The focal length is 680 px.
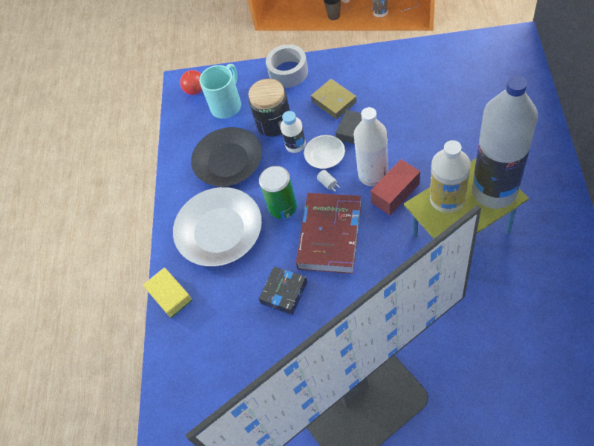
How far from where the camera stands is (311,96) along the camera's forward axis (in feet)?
5.447

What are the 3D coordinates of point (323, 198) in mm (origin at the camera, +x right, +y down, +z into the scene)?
(58, -53, 1497)

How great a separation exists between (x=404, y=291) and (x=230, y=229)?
610 mm

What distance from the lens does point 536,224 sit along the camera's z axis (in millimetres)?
1430

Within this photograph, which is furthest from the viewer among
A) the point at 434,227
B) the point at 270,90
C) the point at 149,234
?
the point at 149,234

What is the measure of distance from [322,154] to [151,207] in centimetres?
113.4

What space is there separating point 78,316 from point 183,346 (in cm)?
109.2

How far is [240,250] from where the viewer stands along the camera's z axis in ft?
4.852

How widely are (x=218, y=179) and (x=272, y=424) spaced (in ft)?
2.315

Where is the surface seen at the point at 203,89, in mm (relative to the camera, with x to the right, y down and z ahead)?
(-223, -319, 1619)

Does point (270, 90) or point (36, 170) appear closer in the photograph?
point (270, 90)

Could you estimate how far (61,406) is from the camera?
2.197m

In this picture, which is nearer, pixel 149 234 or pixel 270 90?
pixel 270 90

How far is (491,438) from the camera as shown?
1.228m

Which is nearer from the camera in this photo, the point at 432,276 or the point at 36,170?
the point at 432,276

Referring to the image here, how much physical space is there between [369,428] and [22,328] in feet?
5.100

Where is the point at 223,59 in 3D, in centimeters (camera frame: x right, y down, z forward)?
(-31.4, -69.6, 287.8)

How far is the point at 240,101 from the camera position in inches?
67.50

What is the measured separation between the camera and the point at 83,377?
7.346ft

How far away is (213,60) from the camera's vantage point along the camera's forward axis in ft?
9.452

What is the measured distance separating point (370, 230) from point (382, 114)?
1.053 ft

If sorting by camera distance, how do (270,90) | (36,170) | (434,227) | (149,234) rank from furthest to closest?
(36,170)
(149,234)
(270,90)
(434,227)

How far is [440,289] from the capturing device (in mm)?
1113
